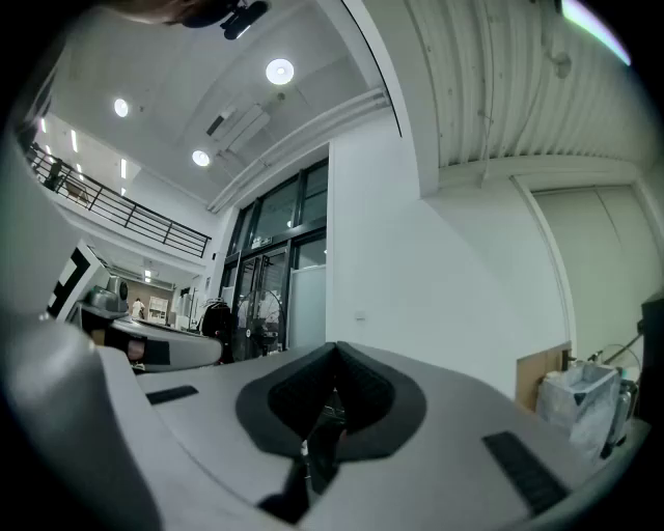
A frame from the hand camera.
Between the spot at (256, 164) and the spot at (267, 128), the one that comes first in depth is the spot at (267, 128).
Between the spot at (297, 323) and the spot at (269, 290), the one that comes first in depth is the spot at (297, 323).
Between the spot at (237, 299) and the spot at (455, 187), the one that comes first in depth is the spot at (455, 187).
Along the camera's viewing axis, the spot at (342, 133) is 8.6 feet out.
